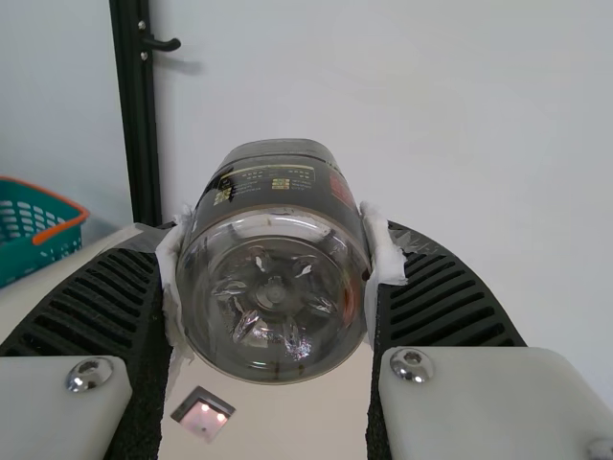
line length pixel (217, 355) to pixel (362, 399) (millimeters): 457
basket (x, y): (53, 250)
